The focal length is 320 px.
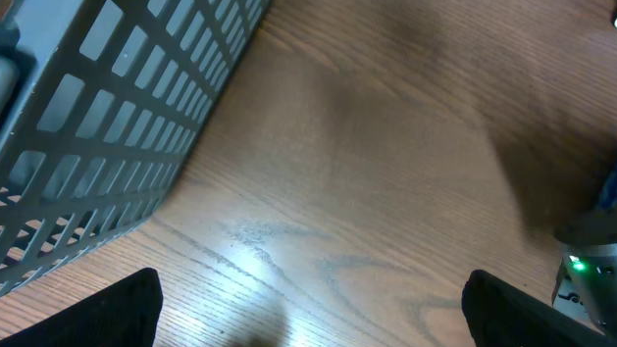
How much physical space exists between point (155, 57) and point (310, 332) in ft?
1.063

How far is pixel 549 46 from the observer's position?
38.0cm

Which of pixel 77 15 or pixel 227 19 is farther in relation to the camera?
pixel 227 19

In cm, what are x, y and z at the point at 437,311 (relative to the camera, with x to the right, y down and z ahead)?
(15.0, 16.1, 36.7)

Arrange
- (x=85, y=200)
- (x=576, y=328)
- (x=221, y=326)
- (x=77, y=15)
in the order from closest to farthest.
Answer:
(x=576, y=328)
(x=77, y=15)
(x=85, y=200)
(x=221, y=326)

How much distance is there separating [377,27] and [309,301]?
1.096 ft

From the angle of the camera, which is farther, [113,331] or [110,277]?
[110,277]

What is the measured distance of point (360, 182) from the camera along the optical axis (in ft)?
1.227

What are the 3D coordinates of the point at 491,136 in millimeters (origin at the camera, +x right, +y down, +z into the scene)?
(218, -44, 376)

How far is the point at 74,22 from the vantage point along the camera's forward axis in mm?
113

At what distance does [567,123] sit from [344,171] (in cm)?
27.4

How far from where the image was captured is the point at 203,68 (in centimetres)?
27.0

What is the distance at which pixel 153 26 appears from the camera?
6.54 inches

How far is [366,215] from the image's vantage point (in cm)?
37.2

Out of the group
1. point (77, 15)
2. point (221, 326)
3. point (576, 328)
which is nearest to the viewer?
point (576, 328)

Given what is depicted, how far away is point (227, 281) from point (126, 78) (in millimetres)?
268

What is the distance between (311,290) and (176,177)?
0.206 m

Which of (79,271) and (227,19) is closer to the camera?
(227,19)

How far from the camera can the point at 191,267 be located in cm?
37.0

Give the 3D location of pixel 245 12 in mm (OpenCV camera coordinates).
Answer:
(-59, -152, 300)

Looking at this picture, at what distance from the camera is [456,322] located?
0.367 m

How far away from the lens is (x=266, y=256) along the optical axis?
371 millimetres

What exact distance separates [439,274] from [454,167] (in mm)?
128
